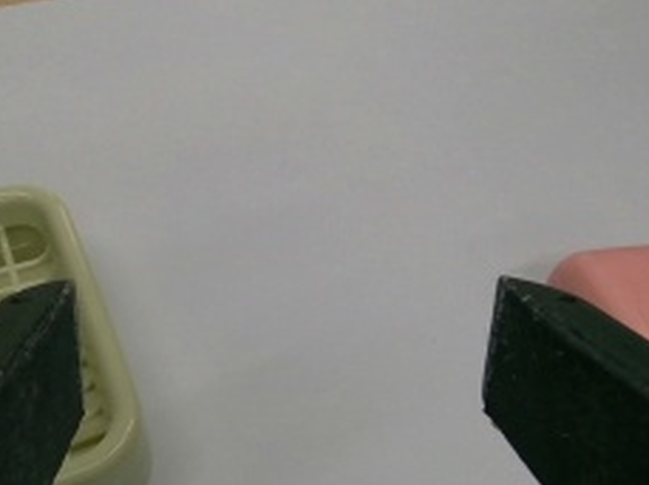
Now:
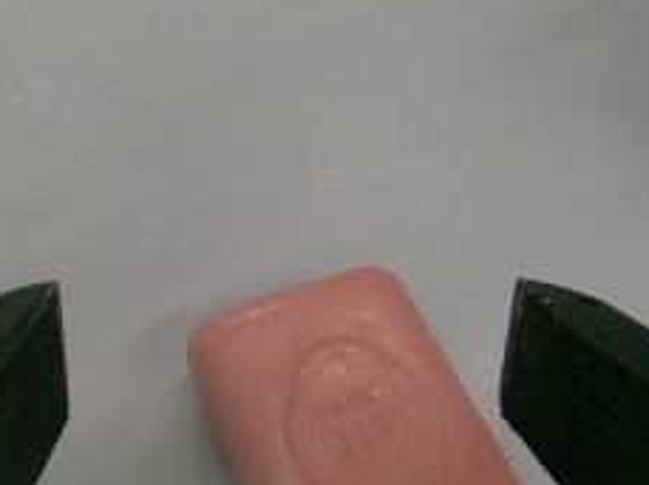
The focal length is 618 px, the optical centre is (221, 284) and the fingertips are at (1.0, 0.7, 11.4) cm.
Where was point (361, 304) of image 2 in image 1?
out of view
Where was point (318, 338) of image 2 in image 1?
[642, 274]
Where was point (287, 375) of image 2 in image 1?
[631, 288]
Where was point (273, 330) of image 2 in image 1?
[616, 264]
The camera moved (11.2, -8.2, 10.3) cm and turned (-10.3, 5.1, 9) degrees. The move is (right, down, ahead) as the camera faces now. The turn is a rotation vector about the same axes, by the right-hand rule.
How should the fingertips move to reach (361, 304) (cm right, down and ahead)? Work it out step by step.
In image 1: out of view, so can't triangulate
Depth by eye ≈ 13.9 cm
Right of the camera = (x - centre x) × depth / focal length = (361 - 221) × 13.9 / 618 = 3.1 cm
Down from the camera = (y - centre y) × depth / focal length = (304 - 284) × 13.9 / 618 = 0.4 cm
Offset = (right, down, depth) - fingertips = (3.1, 0.4, 13.9) - (1.0, 0.7, 11.4) = (2.1, -0.3, 2.5) cm
Would the fingertips close on that exact spot? no
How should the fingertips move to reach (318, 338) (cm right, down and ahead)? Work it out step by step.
In image 1: (642, 274)
Lens distortion: small
With the camera's turn undone = (642, 274) rotated by (10.3, -5.1, -9) degrees = (561, 105)
Disparity in x = 561 - 318 = 243 px
Pixels from centre = 561 - 221 = 340 px
Depth = (focal length × move right - pixels from centre × move ahead) / disparity = (618 × 11.2 - 340 × 10.3) / 243 = (6921.6 - 3502) / 243 = 3419.6 / 243 = 14.1 cm
Right of the camera = (x - centre x) × depth / focal length = (318 - 221) × 14.1 / 618 = 2.2 cm
Down from the camera = (y - centre y) × depth / focal length = (338 - 284) × 14.1 / 618 = 1.2 cm
Offset = (right, down, depth) - fingertips = (2.2, 1.2, 14.1) - (1.0, 0.7, 11.4) = (1.2, 0.5, 2.7) cm
Would the fingertips close on that exact spot? no
